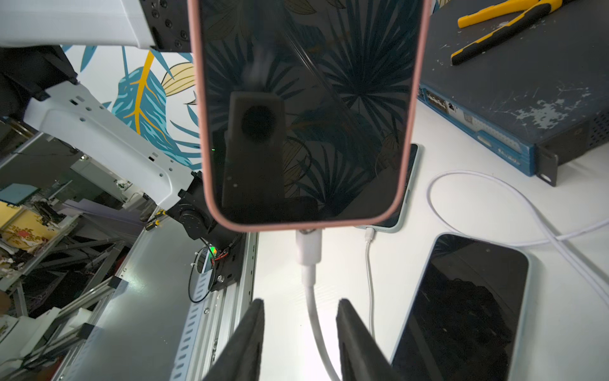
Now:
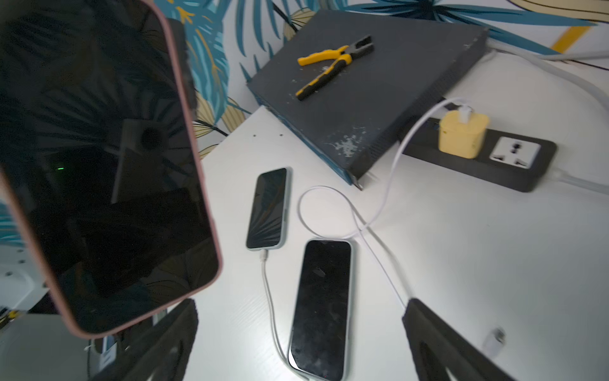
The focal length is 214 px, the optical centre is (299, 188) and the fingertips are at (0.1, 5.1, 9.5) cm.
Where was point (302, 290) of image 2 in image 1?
[425, 292]
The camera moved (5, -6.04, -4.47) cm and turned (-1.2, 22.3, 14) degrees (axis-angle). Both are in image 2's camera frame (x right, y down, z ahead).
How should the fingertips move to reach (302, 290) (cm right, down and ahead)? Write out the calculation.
Match in image 1: (425, 292)
Lens distortion: small
Without the rotation = (425, 292) rotated by (1.2, -22.3, -14) degrees = (347, 253)
Parallax in x = 347 − 302 = 45 px
Pixels from centre = 347 − 299 = 48 px
Depth = (focal length × move right − pixels from centre × move ahead) ÷ parallax = (214 × 5 − 48 × (-4.47)) ÷ 45 = (1070 − (-214.56)) ÷ 45 = 1284.56 ÷ 45 = 28.5 cm
Right of the camera ≈ 0.4 cm
Down from the camera ≈ 12.6 cm
From the fingertips = (right, down, depth) − fingertips = (0.4, 12.6, 28.5) − (0.1, 5.1, 9.5) = (0.3, 7.5, 19.0) cm
Would closing now pinch that exact spot? no
